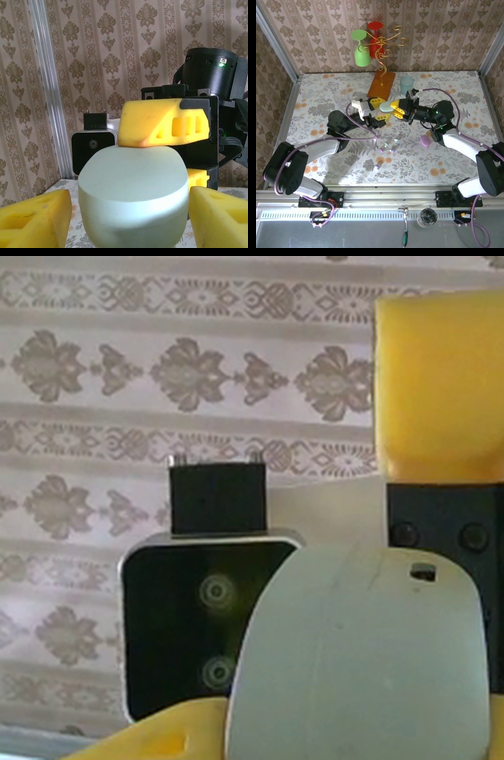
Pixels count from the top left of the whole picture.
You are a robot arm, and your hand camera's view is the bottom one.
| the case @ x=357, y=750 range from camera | 0.08 meters |
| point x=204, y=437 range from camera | 0.78 meters |
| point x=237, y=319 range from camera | 0.73 meters |
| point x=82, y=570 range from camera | 0.87 meters |
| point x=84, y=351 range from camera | 0.78 meters |
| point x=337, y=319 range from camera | 0.71 meters |
